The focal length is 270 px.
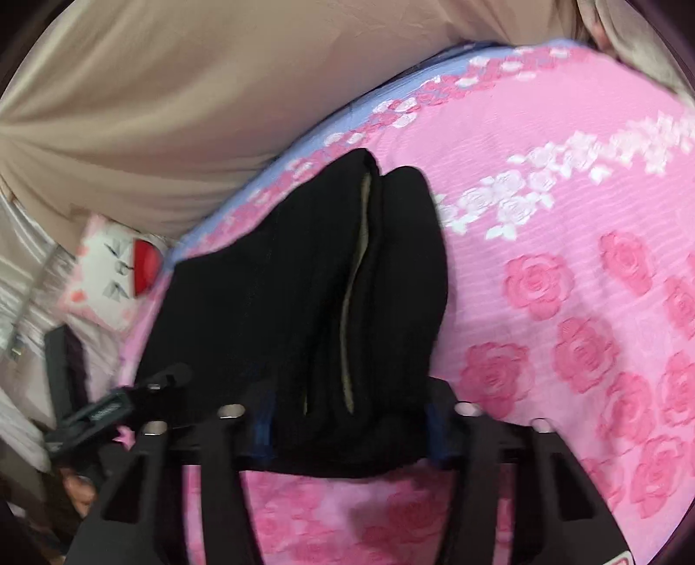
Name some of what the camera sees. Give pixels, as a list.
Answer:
- pants (305, 313)

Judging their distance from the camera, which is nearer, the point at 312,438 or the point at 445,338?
the point at 312,438

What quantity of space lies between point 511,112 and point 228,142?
48.0 cm

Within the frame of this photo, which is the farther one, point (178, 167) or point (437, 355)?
point (178, 167)

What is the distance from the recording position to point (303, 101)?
38.3cm

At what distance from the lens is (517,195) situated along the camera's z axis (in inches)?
5.46

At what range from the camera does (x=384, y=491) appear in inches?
3.76

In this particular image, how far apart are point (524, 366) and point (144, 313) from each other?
91.4cm

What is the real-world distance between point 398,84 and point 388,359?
1.601 feet

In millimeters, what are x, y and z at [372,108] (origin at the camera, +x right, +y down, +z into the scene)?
(38, -313, 387)

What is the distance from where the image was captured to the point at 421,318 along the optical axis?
0.388 feet

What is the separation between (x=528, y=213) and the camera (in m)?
0.13

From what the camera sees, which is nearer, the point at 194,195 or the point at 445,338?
the point at 445,338

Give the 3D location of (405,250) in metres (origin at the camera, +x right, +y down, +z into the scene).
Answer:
(0.028, -0.021, 0.137)

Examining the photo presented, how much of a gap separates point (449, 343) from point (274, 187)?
1.405 feet

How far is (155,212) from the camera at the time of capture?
594 millimetres

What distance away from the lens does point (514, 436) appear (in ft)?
0.22

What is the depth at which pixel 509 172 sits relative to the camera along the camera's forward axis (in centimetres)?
15.1
